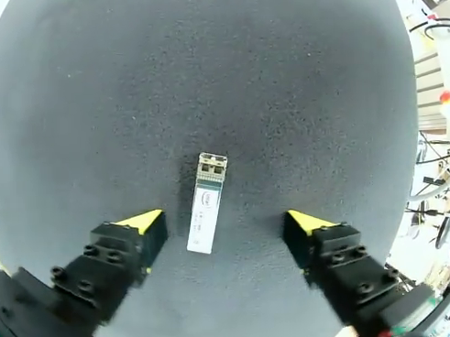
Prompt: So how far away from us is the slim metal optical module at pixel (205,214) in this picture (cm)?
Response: about 9.3cm

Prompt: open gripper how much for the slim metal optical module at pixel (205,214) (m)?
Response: about 0.014m

